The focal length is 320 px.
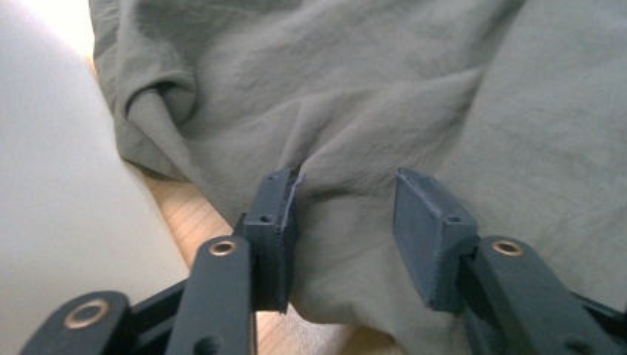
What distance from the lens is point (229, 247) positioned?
72 millimetres

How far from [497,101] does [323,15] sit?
9.6 cm

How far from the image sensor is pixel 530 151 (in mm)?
101

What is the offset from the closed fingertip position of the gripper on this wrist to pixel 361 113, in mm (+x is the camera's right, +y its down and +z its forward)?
(9, -33, 15)

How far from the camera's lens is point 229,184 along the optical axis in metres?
0.127

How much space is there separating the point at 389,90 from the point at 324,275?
0.080 m

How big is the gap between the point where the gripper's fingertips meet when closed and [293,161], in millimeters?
23

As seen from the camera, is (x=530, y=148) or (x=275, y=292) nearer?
(x=275, y=292)

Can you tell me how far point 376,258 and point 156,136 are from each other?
100 mm

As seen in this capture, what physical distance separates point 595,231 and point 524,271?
4.6 cm

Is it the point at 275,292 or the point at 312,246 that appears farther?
the point at 312,246

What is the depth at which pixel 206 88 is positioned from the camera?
16.5cm

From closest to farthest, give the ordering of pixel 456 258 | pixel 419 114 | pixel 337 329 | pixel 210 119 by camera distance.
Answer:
pixel 456 258 → pixel 337 329 → pixel 419 114 → pixel 210 119

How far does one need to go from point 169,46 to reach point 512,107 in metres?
0.160

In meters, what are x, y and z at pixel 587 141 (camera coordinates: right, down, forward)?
(0.083, -0.011, 0.097)

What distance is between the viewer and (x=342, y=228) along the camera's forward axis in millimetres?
106

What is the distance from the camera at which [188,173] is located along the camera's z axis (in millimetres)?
124

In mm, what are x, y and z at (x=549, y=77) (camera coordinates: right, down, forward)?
(84, -36, 113)

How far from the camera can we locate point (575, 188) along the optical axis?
93 millimetres

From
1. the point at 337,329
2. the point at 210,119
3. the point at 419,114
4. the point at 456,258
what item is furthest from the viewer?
the point at 210,119

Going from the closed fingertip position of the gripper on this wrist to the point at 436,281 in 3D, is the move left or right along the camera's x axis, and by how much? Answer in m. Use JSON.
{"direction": "right", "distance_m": 0.020}

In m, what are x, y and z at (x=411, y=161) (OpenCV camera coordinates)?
(0.034, -0.005, 0.112)

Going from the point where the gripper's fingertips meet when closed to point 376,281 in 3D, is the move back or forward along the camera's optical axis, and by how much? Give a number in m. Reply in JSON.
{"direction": "back", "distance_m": 0.018}

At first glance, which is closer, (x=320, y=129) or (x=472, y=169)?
(x=472, y=169)

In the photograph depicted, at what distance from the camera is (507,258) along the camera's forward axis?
0.214ft

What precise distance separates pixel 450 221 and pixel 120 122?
14.4 cm

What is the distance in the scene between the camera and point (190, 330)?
0.050 m
